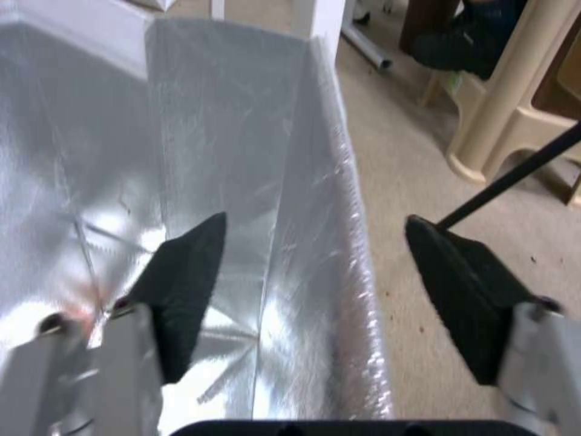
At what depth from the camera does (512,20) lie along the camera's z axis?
0.70 m

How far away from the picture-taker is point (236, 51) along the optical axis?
188mm

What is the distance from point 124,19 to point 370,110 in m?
0.74

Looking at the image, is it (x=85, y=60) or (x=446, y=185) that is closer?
(x=85, y=60)

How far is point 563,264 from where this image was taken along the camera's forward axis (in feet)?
1.84

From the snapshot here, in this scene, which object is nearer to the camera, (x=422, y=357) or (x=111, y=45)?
(x=111, y=45)

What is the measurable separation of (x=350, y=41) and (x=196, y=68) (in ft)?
3.78

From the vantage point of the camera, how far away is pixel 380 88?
949 mm

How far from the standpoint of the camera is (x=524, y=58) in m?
0.65

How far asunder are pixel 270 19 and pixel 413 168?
2.865ft

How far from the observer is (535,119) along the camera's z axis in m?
0.65

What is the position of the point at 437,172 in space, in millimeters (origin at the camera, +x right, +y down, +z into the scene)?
(339, -81, 686)

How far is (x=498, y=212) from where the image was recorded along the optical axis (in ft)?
2.09

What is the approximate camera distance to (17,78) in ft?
0.62

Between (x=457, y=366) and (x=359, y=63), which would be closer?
(x=457, y=366)

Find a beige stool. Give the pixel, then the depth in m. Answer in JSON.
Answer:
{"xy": [502, 120], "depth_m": 0.678}

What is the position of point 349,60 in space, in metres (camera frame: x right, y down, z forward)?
(0.204, -0.426, 1.054)
